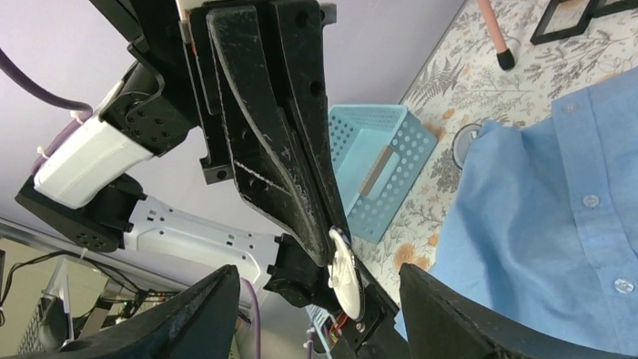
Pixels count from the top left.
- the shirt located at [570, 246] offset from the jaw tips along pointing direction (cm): 10.5
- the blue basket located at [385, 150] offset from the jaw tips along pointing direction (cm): 36.2
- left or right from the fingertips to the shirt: right
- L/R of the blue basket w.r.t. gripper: right
